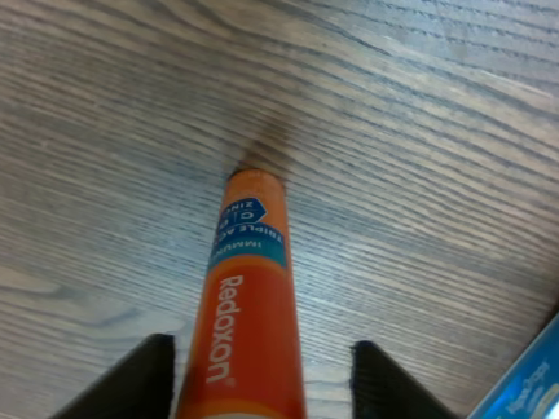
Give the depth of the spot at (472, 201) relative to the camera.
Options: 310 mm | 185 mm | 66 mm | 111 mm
185 mm
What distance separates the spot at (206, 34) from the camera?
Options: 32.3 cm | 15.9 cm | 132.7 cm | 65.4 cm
15.9 cm
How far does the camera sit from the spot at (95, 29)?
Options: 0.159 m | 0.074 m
0.159 m
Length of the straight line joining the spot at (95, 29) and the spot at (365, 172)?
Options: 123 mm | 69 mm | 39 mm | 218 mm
123 mm
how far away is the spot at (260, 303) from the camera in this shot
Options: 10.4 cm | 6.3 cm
10.4 cm
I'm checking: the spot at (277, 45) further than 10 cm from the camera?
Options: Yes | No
Yes
